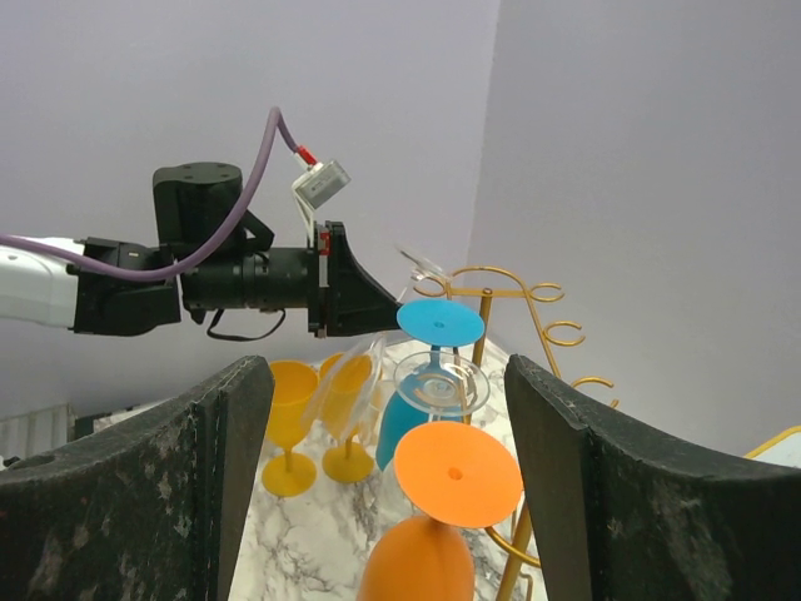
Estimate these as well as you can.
| required lateral move for the gold rack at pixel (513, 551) | Right. |
| viewer distance to the gold rack | 30.5 centimeters. |
